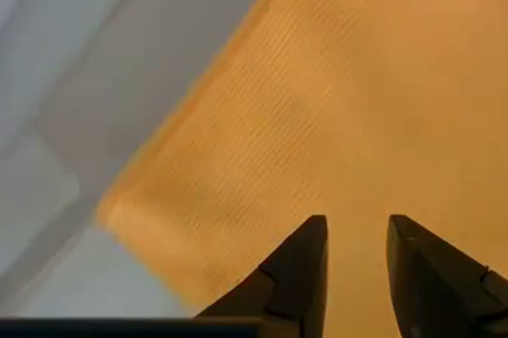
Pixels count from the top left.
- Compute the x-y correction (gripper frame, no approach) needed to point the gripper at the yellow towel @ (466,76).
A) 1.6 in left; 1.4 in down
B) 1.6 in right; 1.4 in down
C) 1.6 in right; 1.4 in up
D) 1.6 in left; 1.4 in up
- C
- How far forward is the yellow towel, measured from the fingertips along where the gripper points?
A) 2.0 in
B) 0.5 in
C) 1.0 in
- A
